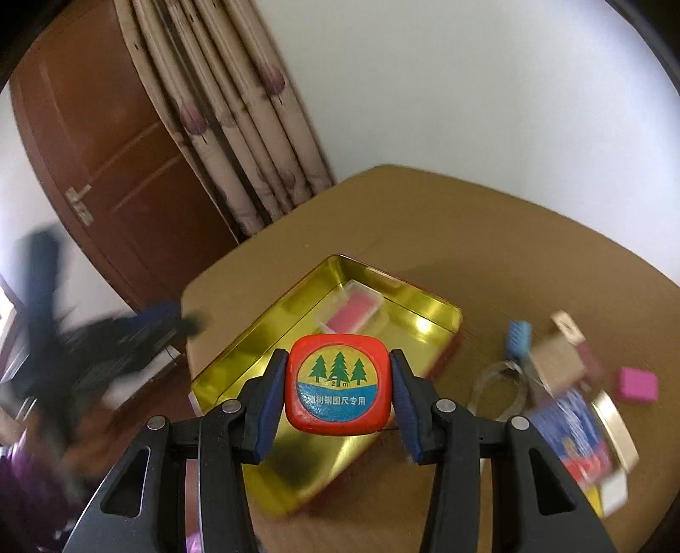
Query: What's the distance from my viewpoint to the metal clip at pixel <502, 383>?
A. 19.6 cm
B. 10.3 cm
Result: A
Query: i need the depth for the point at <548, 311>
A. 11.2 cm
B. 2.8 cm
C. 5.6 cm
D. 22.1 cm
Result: D
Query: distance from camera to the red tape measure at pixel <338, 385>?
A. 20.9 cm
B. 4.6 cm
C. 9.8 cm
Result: C
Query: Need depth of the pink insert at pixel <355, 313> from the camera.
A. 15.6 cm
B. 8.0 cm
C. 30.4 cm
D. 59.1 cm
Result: C
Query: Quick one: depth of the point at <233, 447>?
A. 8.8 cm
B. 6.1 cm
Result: B
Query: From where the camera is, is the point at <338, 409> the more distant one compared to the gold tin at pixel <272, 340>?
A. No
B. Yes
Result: A
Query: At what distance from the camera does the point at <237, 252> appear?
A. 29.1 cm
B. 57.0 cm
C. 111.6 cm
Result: B
